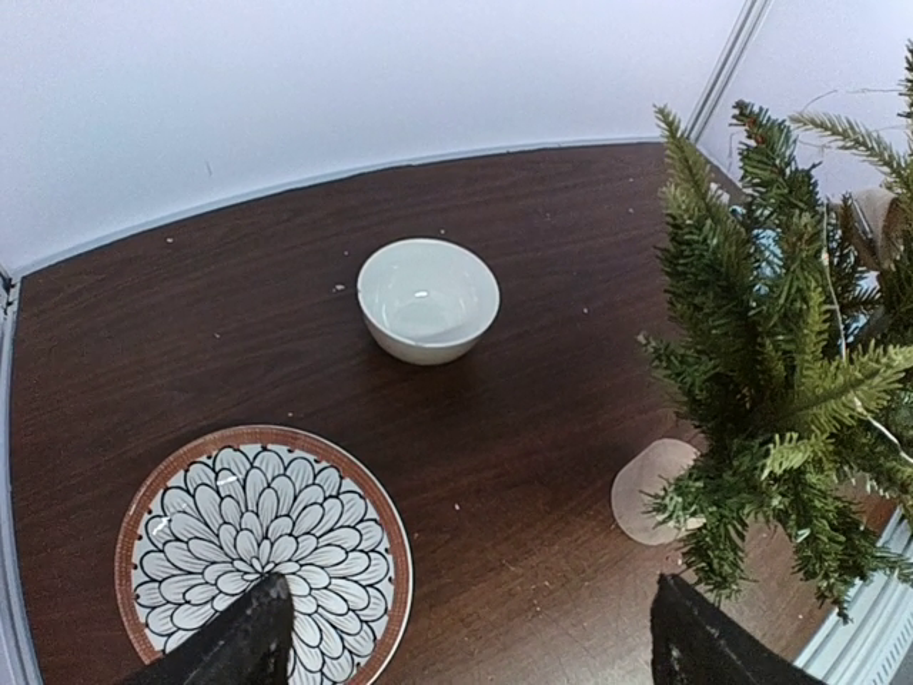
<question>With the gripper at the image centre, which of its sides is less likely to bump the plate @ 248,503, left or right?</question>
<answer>Right</answer>
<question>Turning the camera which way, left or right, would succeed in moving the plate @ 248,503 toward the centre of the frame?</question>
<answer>Left</answer>
